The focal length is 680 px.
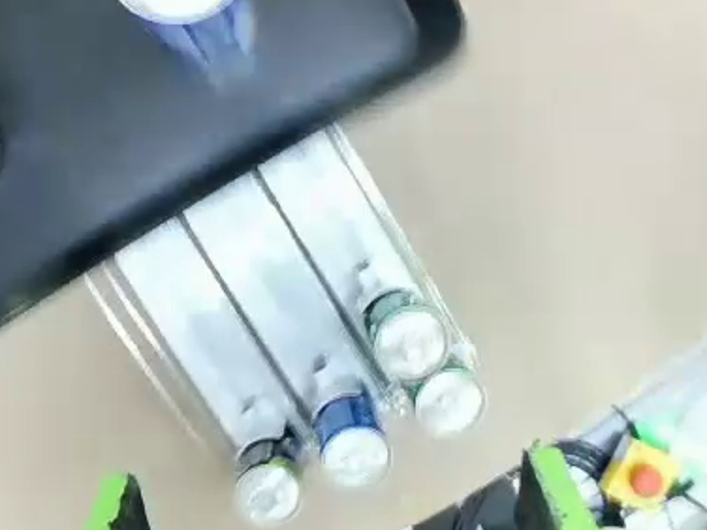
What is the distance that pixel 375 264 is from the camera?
59.3 cm

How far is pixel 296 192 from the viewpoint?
58.0 cm

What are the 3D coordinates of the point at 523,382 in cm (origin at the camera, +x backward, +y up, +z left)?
(-62.4, -10.9, -16.3)

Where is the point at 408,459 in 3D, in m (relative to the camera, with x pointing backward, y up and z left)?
(-0.625, -0.184, -0.055)

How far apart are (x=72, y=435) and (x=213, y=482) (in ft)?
0.473

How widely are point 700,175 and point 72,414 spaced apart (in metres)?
0.654

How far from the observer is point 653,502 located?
0.719 meters

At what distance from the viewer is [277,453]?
1.704 ft

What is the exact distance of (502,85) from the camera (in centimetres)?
58.7

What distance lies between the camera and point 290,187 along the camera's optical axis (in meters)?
0.578

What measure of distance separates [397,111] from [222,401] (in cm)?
30.1

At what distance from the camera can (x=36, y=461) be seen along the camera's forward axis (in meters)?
0.595

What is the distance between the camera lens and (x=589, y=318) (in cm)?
62.1

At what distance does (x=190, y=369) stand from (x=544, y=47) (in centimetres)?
43.4

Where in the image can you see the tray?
(57,153)
